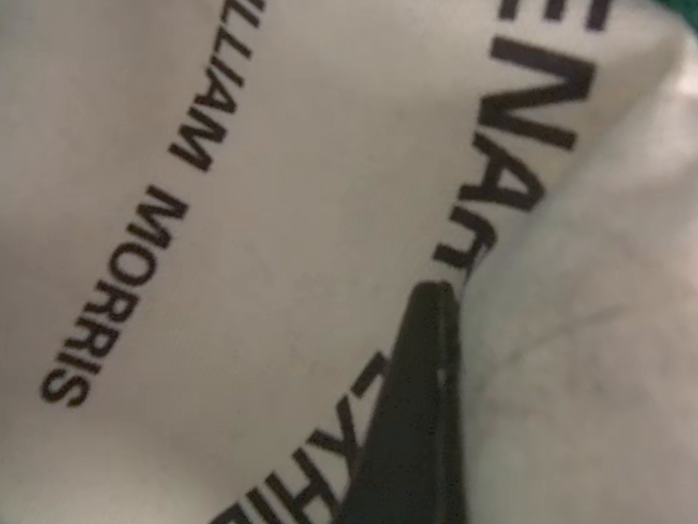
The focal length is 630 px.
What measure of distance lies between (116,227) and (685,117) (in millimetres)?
86

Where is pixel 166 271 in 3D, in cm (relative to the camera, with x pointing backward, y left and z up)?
(-10.8, 3.0, -0.1)

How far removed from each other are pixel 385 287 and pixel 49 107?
0.194 ft

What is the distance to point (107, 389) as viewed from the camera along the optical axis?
110 mm

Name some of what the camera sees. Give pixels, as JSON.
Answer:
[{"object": "cream tote bag", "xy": [307, 99]}]

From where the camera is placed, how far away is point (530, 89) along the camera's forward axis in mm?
78

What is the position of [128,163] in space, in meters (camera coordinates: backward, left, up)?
(-0.106, 0.036, 0.016)

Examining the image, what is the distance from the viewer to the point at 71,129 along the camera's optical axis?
0.337 feet

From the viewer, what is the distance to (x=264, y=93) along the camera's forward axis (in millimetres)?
98

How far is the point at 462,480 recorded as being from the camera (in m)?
0.069

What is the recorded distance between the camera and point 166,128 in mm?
105

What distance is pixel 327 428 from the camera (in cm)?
10.5

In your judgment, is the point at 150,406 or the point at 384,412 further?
the point at 150,406

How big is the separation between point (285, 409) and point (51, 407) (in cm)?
4.3

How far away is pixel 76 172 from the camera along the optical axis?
104 mm
